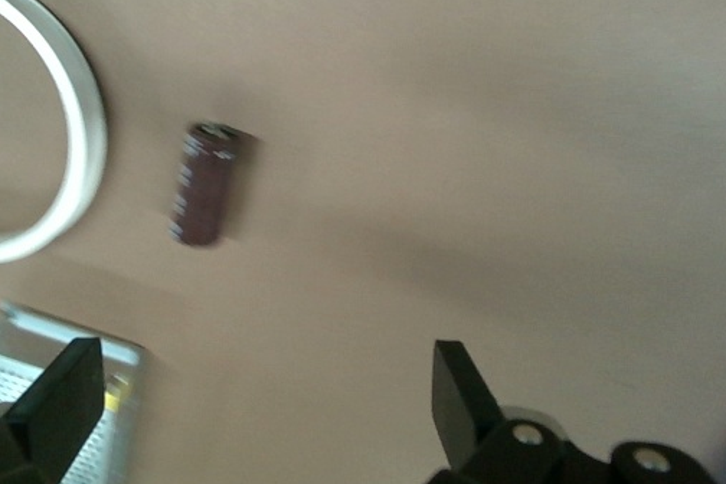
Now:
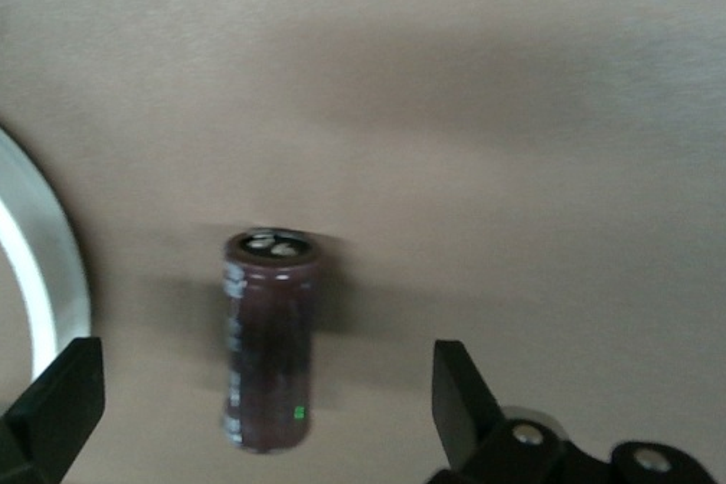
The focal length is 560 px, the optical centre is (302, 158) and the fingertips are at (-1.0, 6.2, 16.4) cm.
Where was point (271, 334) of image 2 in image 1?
[205, 181]
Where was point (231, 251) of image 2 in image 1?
[192, 129]
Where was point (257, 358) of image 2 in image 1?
[194, 192]
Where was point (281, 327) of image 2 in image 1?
[212, 178]
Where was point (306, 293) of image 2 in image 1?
[229, 161]
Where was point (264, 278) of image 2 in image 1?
[208, 148]
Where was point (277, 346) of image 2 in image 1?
[207, 187]
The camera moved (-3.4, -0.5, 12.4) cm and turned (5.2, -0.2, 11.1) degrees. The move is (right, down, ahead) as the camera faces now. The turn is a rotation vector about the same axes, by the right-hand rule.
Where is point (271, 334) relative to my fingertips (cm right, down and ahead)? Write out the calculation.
Match in image 1: (205, 181)
Lens distortion: small
With the camera's turn undone = (205, 181) rotated by (-5.2, 0.2, -11.1) degrees = (217, 250)
Shift in y = 250 - 334 = -84 px
Pixels from centre = 250 - 158 = 92 px
Depth = (focal length * move down - pixels from centre * move ahead) / shift = (560 * (-0.5) - 92 * 12.4) / (-84) = (-280 - 1140.8) / (-84) = -1420.8 / (-84) = 16.9 cm
Right of the camera = (x - centre x) * depth / focal length = (271 - 302) * 16.9 / 560 = -0.9 cm
Down from the camera = (y - centre y) * depth / focal length = (334 - 158) * 16.9 / 560 = 5.3 cm
Offset = (right, down, depth) - fingertips = (-0.9, 5.3, 16.9) - (-1.0, 6.2, 16.4) = (0.1, -0.9, 0.5) cm
Between the fingers? maybe
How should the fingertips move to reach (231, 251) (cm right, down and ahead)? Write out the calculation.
Match in image 1: (192, 129)
Lens distortion: small
With the camera's turn undone = (192, 129) rotated by (-5.2, 0.2, -11.1) degrees = (195, 201)
Shift in y = 201 - 251 = -50 px
Pixels from centre = 201 - 158 = 43 px
Depth = (focal length * move down - pixels from centre * move ahead) / shift = (560 * (-0.5) - 43 * 12.4) / (-50) = (-280 - 533.2) / (-50) = -813.2 / (-50) = 16.3 cm
Right of the camera = (x - centre x) * depth / focal length = (231 - 302) * 16.3 / 560 = -2.1 cm
Down from the camera = (y - centre y) * depth / focal length = (251 - 158) * 16.3 / 560 = 2.7 cm
Offset = (right, down, depth) - fingertips = (-2.1, 2.7, 16.3) - (-1.0, 6.2, 16.4) = (-1.1, -3.5, -0.1) cm
Between the fingers? no
